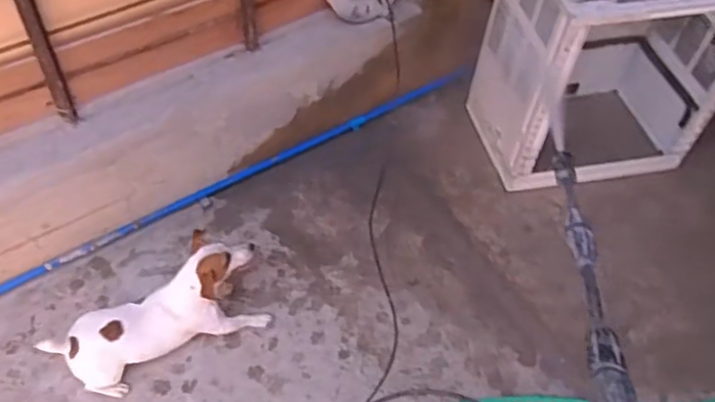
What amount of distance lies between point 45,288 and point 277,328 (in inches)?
26.27

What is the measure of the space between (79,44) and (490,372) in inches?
51.04

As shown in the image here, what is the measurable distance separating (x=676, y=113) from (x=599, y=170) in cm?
31.6

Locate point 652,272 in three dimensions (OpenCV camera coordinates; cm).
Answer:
(82.3, 20.0, 186.4)

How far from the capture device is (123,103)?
5.288 ft

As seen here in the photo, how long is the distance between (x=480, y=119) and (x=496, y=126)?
0.11 metres

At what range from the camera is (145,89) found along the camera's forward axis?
5.347 feet

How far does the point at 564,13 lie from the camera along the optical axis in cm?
151.4

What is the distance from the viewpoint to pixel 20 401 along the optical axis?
154.1 cm

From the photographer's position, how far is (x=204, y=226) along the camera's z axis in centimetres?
187.0

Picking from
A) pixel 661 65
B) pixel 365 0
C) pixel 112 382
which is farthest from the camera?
pixel 661 65

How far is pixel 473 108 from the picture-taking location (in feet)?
7.04

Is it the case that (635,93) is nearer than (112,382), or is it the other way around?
(112,382)

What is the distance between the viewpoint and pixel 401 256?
73.76 inches

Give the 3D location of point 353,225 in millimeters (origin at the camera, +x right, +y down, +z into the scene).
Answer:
(-13, 73, 1925)

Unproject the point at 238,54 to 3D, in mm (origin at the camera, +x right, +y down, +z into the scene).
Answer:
(-332, -406, 1743)

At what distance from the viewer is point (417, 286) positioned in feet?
5.96

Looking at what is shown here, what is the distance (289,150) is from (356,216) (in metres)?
0.31

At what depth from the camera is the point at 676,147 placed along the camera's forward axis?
2041mm

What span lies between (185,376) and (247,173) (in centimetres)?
65.7

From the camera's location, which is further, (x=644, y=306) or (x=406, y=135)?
(x=406, y=135)

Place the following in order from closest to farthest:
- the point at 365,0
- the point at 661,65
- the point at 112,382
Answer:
the point at 112,382 < the point at 365,0 < the point at 661,65

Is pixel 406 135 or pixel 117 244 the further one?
pixel 406 135
